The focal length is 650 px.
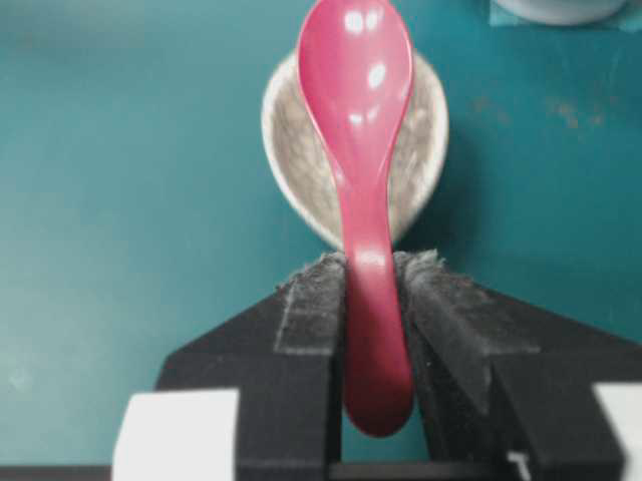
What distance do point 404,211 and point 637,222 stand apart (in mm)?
83

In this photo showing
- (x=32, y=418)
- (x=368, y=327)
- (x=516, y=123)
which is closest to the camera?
(x=368, y=327)

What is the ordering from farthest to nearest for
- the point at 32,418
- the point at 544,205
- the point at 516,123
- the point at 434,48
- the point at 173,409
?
1. the point at 434,48
2. the point at 516,123
3. the point at 544,205
4. the point at 32,418
5. the point at 173,409

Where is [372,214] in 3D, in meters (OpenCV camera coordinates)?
(0.014, -0.009, 0.162)

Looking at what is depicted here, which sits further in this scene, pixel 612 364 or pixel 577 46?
pixel 577 46

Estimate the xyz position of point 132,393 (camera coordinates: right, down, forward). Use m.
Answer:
(-0.057, 0.044, 0.202)

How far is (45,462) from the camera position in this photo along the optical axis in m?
0.192

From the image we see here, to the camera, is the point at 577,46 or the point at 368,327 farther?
the point at 577,46

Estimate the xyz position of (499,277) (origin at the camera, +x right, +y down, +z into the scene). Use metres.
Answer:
(0.060, 0.009, 0.213)

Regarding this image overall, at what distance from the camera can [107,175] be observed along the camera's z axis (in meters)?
0.248

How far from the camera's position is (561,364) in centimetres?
8.4

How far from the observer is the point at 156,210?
0.781 feet

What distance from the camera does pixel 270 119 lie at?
22.2 cm

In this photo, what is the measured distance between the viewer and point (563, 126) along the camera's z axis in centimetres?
24.4

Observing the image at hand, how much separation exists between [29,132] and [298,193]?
0.410ft

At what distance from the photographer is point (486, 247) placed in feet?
0.721

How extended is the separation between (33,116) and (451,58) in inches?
6.82

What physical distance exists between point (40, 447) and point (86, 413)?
16 mm

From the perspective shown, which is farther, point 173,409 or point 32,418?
point 32,418

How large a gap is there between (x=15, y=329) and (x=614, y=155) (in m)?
0.217

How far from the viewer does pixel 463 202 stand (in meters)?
0.230

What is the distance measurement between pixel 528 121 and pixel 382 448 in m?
0.136

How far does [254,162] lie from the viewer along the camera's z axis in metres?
0.247
